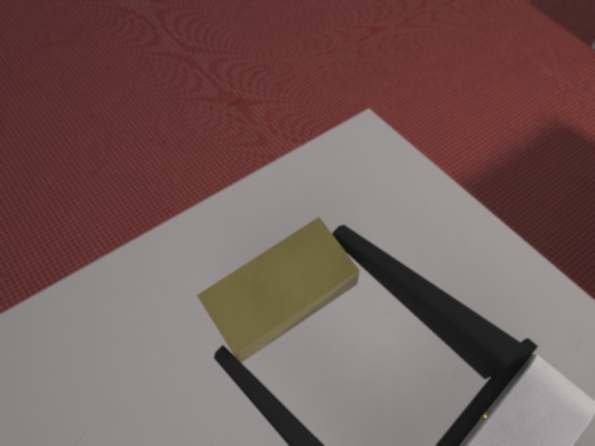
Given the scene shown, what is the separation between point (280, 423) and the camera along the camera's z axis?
0.25 meters

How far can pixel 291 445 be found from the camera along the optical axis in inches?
9.65

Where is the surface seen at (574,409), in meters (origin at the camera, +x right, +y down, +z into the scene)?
(0.114, 0.077, 0.238)

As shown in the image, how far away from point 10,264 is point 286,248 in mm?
1385

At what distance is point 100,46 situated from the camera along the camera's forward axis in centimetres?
195.8

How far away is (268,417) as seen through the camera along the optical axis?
25.2 centimetres

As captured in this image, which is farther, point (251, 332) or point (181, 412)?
point (181, 412)

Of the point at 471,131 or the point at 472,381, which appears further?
the point at 471,131

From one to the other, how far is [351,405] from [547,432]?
18.1 centimetres

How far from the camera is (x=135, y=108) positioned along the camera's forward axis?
179.1cm

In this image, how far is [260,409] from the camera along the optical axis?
0.834 ft

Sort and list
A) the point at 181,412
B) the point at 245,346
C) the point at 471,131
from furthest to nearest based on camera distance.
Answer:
the point at 471,131 → the point at 181,412 → the point at 245,346

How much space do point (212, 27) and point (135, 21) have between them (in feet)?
0.90

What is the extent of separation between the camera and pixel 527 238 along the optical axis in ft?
5.03

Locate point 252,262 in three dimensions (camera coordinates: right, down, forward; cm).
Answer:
(-2.2, 1.9, 28.0)

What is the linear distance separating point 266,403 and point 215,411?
155 millimetres

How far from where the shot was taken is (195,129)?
68.60 inches

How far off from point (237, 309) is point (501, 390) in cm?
12.4

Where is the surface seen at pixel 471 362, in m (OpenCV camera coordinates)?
(0.083, 0.067, 0.278)

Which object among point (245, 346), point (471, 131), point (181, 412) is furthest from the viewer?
point (471, 131)

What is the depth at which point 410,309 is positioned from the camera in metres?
0.29

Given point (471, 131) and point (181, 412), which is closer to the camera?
point (181, 412)

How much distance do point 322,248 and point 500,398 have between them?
0.10 metres
